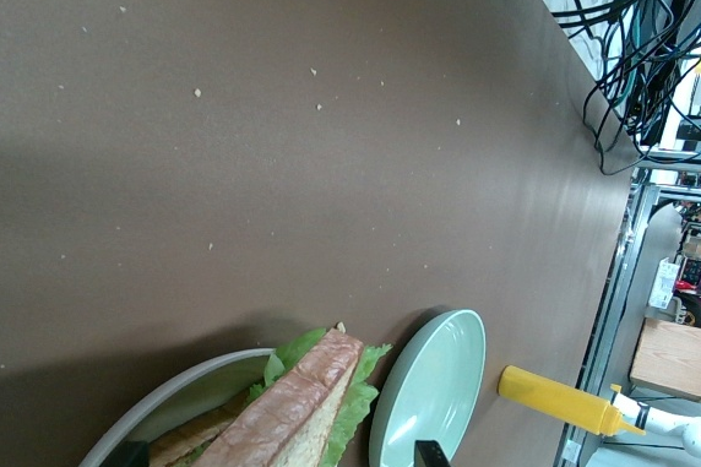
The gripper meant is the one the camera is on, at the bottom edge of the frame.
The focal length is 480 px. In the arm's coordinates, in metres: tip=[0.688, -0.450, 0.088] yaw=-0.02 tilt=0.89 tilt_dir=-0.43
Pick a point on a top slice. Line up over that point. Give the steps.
Top slice: at (273, 454)
Where the gripper would land: (275, 448)
Error right in the picture ≈ -0.003 m
Error up in the picture ≈ 0.001 m
Picture right, in the arm's axes = (cos(yaw), sin(yaw)) = (cos(-0.02), sin(-0.02)) = (1.000, -0.020)
Picture up, in the arm's axes = (-sin(yaw), cos(yaw)) = (0.020, 1.000)
Move = error right * picture right + error up * picture up = -0.003 * (1.000, -0.020) + 0.001 * (0.020, 1.000) = (-0.003, 0.001) m
Target = tip + move = (0.688, -0.450) + (-0.003, 0.001) = (0.685, -0.449) m
Distance to move = sqrt((-0.003)^2 + 0.001^2) = 0.003 m
Lined up before moving (within 0.02 m)? 0.003 < 0.02, so yes
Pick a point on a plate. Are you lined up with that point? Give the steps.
Plate: at (151, 408)
Where the gripper would land: (275, 448)
Error right in the picture ≈ -0.007 m
Error up in the picture ≈ -0.019 m, ignoring height (the point only appears above the landing spot because of the viewpoint)
Picture right, in the arm's axes = (cos(yaw), sin(yaw)) = (cos(-0.02), sin(-0.02)) = (1.000, -0.020)
Picture up, in the arm's axes = (-sin(yaw), cos(yaw)) = (0.020, 1.000)
Move = error right * picture right + error up * picture up = -0.007 * (1.000, -0.020) + (-0.019) * (0.020, 1.000) = (-0.007, -0.019) m
Target = tip + move = (0.688, -0.450) + (-0.007, -0.019) = (0.681, -0.469) m
Distance to move = sqrt((-0.007)^2 + (-0.019)^2) = 0.02025 m
Lined up (within 0.02 m)? 0.02025 >= 0.02, so no
